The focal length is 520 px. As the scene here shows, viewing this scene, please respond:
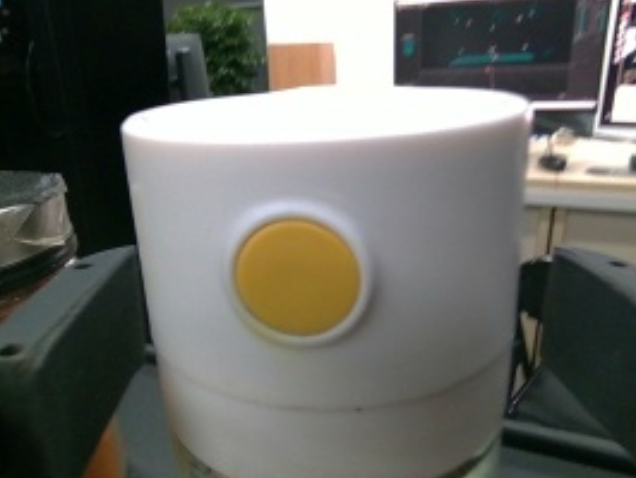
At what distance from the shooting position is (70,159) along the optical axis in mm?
1396

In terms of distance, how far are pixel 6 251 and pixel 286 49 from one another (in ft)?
11.548

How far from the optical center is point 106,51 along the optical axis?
1369mm

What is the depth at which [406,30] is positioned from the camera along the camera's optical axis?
1657mm

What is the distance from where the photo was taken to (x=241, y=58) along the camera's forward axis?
3.589 m

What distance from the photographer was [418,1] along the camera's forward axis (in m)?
1.619

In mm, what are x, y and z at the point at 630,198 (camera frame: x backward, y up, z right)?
(-1277, 98, 747)

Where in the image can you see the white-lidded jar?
(330, 303)

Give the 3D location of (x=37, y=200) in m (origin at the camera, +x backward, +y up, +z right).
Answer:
(-0.165, 0.012, -0.091)

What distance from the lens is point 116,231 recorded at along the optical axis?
4.977ft

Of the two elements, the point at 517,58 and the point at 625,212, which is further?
the point at 517,58

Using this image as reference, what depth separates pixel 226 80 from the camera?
11.706 ft

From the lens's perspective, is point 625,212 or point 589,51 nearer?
point 625,212

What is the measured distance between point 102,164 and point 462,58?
1118 millimetres

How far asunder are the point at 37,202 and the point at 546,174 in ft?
4.654

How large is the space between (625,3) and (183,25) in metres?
2.733

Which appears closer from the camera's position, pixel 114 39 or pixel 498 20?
pixel 114 39

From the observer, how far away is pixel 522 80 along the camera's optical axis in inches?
62.39
